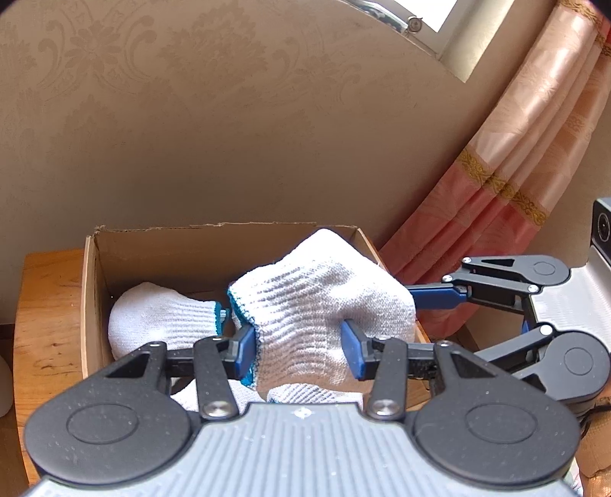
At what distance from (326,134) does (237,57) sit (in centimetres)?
23.8

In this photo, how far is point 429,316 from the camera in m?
1.02

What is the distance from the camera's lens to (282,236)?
0.29 meters

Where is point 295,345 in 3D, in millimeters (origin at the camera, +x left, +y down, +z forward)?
(3, 45, 141)

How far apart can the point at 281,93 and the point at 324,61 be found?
0.09m

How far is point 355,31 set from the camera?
349 mm

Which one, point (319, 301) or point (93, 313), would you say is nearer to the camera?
point (319, 301)

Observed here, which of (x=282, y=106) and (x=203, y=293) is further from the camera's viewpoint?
(x=282, y=106)

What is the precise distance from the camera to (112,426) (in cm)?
4.5

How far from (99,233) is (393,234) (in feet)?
3.02

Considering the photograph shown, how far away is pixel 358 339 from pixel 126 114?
1.351ft

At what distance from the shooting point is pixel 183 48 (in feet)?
0.91

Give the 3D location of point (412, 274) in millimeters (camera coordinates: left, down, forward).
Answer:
(-385, 58, 938)

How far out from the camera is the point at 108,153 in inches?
13.38

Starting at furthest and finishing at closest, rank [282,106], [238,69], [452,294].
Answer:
[282,106] → [238,69] → [452,294]

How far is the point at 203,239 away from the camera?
0.25 meters

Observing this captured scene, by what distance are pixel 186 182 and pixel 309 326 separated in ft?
1.35

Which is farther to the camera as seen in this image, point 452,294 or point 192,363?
point 452,294

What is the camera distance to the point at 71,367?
7.88 inches

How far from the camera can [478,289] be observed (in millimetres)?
165

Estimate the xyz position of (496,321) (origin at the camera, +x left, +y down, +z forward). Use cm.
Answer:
(-90.6, 29.7, 107.9)

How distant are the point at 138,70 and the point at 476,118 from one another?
822 mm

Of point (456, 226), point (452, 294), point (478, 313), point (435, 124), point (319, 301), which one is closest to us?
point (319, 301)
